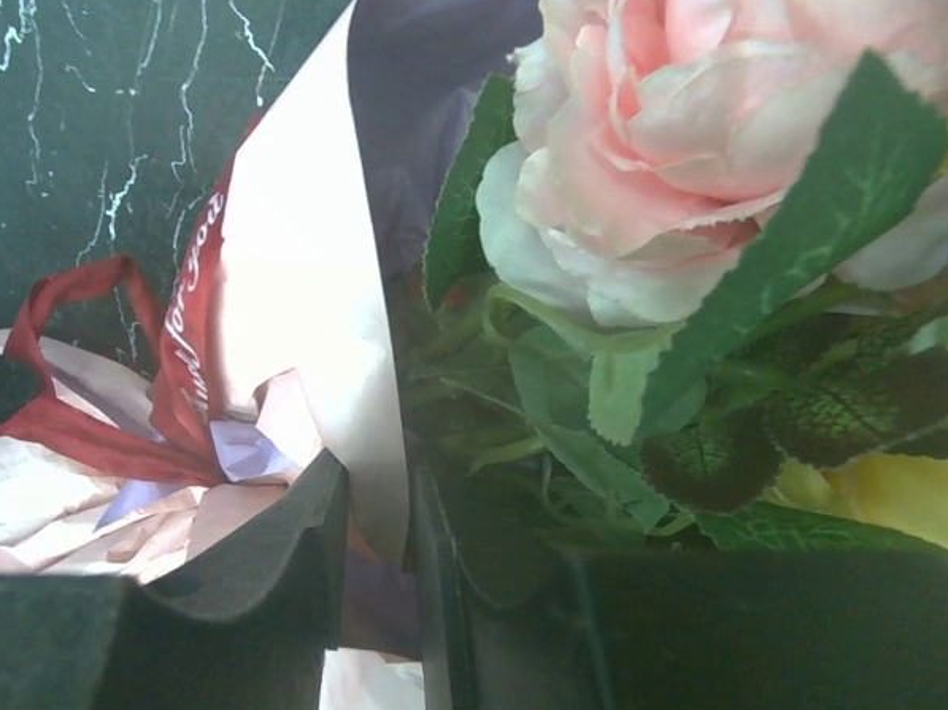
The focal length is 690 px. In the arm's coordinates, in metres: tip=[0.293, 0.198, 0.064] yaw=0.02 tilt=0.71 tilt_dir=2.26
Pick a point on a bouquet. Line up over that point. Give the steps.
Bouquet: pixel (693, 246)
Going straight down, the gripper lands at: (442, 381)
Error right in the picture ≈ 0.063 m
Error up in the picture ≈ 0.053 m
Picture right, in the arm's axes = (cos(yaw), sin(yaw)) = (cos(0.02), sin(0.02)) = (1.000, 0.020)
Picture up, in the arm's axes = (-sin(yaw), cos(yaw)) = (-0.020, 1.000)
Move = error right × picture right + error up × picture up = 0.063 × (1.000, 0.020) + 0.053 × (-0.020, 1.000) = (0.062, 0.054) m
Target = tip + move = (0.293, 0.198) + (0.062, 0.054) = (0.355, 0.252) m
Length of the move = √(0.062² + 0.054²) = 0.082 m
Lined up before the move (within 0.02 m)? 0.082 ≥ 0.02, so no
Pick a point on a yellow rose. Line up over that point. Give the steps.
Yellow rose: pixel (936, 497)
Going straight down, the gripper lands at: (442, 381)
Error right in the picture ≈ 0.101 m
Error up in the picture ≈ 0.013 m (as if seen from straight overhead; perspective puts the point's pixel below the landing spot)
Picture right, in the arm's axes = (cos(yaw), sin(yaw)) = (cos(0.02), sin(0.02)) = (1.000, 0.020)
Picture up, in the arm's axes = (-sin(yaw), cos(yaw)) = (-0.020, 1.000)
Move = error right × picture right + error up × picture up = 0.101 × (1.000, 0.020) + 0.013 × (-0.020, 1.000) = (0.101, 0.015) m
Target = tip + move = (0.293, 0.198) + (0.101, 0.015) = (0.394, 0.213) m
Length of the move = √(0.101² + 0.015²) = 0.102 m
Lined up before the move (within 0.02 m)? 0.102 ≥ 0.02, so no
